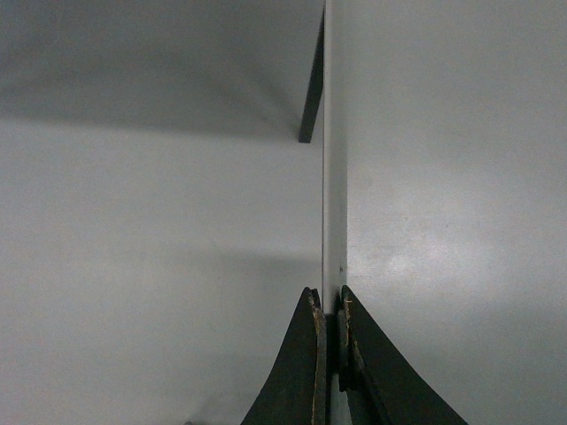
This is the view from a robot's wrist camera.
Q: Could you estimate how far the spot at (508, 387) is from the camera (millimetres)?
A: Roughly 106 mm from the viewpoint.
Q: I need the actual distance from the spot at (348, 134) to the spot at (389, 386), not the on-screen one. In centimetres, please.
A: Approximately 9.3 cm.
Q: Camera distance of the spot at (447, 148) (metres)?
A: Looks like 0.117 m.
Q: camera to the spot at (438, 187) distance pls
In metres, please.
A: I'd say 0.114 m.
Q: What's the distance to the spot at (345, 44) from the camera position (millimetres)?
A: Roughly 161 mm from the viewpoint.
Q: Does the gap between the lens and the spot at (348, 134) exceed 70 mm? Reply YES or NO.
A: YES.
